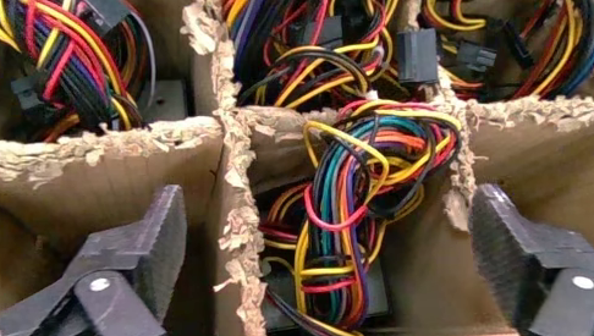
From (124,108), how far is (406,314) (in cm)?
15.6

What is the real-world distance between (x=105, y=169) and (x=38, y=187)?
2.3 cm

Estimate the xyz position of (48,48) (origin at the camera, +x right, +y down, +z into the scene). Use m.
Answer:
(-0.078, -0.038, 0.166)

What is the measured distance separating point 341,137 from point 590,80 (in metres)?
0.130

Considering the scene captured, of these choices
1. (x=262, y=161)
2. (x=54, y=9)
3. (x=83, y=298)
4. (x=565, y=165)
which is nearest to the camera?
(x=83, y=298)

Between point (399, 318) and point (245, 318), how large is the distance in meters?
0.116

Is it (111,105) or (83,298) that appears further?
(111,105)

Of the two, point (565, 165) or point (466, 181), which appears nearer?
point (466, 181)

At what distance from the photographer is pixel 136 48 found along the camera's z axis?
9.09 inches

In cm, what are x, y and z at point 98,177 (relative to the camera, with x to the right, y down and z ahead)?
(-7.2, 0.4, 19.2)

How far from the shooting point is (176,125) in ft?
0.608

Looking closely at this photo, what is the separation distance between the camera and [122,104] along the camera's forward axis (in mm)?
200

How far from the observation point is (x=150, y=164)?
19.1 cm

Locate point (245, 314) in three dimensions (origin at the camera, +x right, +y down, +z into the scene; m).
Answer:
(-0.016, 0.046, 0.165)

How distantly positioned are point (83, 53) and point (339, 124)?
3.69 inches

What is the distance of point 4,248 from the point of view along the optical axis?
0.212 metres

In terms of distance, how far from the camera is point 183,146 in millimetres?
184

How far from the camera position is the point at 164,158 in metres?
0.189

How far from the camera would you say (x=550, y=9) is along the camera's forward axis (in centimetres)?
24.6

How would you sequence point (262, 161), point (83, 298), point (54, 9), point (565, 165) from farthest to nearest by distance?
point (565, 165) > point (262, 161) > point (54, 9) > point (83, 298)

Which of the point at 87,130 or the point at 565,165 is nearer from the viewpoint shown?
the point at 87,130

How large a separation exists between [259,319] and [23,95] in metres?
0.119

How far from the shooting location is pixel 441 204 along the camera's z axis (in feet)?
0.691
